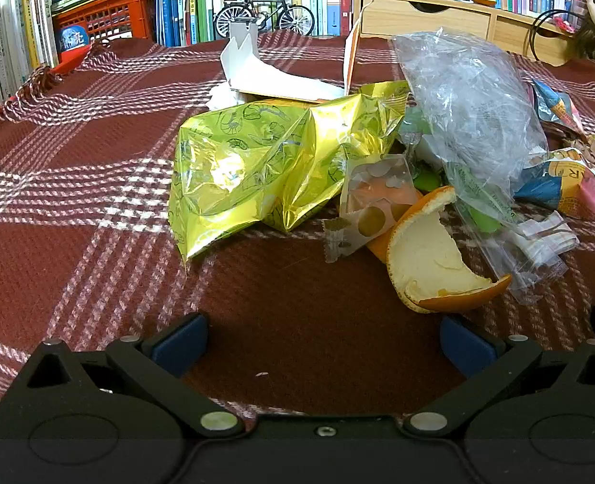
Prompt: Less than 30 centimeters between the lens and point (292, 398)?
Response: Yes.

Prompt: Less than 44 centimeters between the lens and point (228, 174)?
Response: Yes.

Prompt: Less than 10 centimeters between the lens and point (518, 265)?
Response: No.

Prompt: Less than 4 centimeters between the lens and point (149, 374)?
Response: No.

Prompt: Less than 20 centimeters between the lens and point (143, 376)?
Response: Yes.

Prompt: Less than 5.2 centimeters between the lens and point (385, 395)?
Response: No.

